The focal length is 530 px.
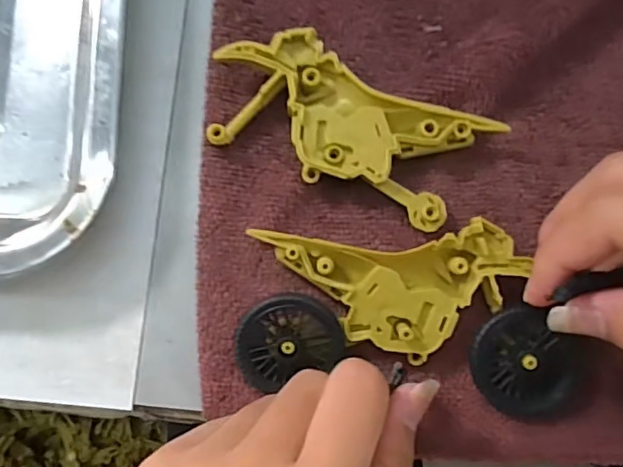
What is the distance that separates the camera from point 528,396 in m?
0.190

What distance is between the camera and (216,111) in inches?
8.03

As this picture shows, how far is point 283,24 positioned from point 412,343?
0.133m

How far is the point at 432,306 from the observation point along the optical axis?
0.192 m

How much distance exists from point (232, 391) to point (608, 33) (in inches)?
7.98

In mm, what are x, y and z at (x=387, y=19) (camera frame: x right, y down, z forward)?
(30, -86, 214)

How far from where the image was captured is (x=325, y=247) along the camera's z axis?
0.191 metres

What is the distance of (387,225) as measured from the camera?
0.666ft

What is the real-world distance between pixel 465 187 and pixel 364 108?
49 millimetres

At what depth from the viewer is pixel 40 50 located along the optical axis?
8.32 inches

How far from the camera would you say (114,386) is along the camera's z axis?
19.9 centimetres

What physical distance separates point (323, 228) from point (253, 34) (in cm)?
8.1

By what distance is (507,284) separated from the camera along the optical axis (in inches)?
7.54

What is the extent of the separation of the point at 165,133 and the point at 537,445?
183 millimetres

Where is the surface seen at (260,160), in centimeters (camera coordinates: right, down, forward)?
(-2.0, -2.8, 20.5)

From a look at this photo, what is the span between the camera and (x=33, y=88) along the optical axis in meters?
0.210

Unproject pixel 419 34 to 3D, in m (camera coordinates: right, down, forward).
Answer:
(0.043, -0.080, 0.213)

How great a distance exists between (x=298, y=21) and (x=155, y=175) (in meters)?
0.083
